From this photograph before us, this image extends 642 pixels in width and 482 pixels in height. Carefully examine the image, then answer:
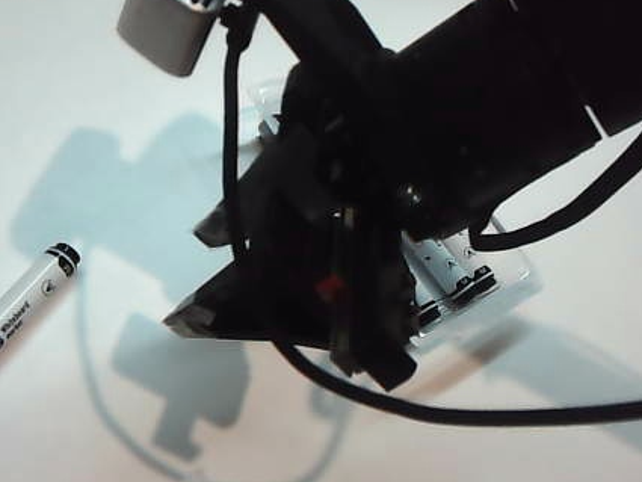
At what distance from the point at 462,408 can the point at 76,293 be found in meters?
0.202

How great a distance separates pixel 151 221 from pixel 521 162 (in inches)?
8.39

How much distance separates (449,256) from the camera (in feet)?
1.260

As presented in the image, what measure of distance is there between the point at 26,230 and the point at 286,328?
160 millimetres

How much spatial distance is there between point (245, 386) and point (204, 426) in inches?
1.08

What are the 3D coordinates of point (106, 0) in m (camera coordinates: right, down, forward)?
(-0.127, -0.142, 0.404)

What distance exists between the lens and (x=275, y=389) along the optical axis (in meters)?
0.325

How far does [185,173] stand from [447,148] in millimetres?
210

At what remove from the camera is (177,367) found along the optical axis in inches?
12.28

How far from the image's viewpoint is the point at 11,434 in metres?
0.273

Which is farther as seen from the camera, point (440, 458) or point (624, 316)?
point (624, 316)

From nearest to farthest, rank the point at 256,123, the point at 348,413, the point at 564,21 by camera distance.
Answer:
the point at 564,21 → the point at 348,413 → the point at 256,123

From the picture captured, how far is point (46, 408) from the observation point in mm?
282

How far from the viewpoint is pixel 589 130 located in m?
0.177

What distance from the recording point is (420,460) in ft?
1.100

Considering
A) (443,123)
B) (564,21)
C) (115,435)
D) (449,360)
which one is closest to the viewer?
(564,21)

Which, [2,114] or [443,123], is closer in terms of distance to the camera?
[443,123]

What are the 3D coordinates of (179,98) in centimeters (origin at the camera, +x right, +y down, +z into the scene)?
(-8.1, -8.1, 38.9)

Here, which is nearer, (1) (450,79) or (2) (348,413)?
(1) (450,79)

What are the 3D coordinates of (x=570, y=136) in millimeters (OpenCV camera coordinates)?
(63, -27, 177)

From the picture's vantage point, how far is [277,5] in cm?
18.2

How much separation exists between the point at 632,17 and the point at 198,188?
249 millimetres

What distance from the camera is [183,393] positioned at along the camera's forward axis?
0.307 meters
